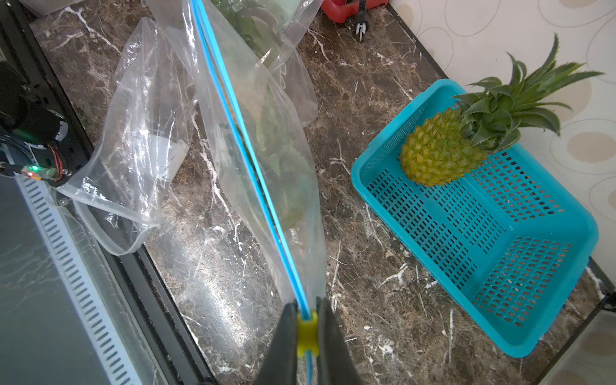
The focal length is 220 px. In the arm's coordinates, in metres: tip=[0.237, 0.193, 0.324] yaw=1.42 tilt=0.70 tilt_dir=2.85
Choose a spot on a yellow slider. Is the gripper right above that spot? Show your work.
Yellow slider: at (306, 333)
Going straight down, the gripper lands at: (308, 314)
Gap right in the picture ≈ -0.002 m
Gap up in the picture ≈ -0.003 m
Picture right, in the arm's axes = (cos(yaw), sin(yaw)) = (cos(1.42), sin(1.42)) = (0.150, 0.989)
Picture up, in the arm's axes = (-sin(yaw), cos(yaw)) = (-0.989, 0.150)
Move = gap right × picture right + gap up × picture up = -0.002 × (0.150, 0.989) + (-0.003) × (-0.989, 0.150) = (0.003, -0.002) m
New position = tip + move = (0.237, 0.193) + (0.003, -0.002) = (0.240, 0.191) m
Length of the move = √(0.003² + (-0.002)²) = 0.004 m
Lined up (within 0.02 m)? 0.004 < 0.02, so yes
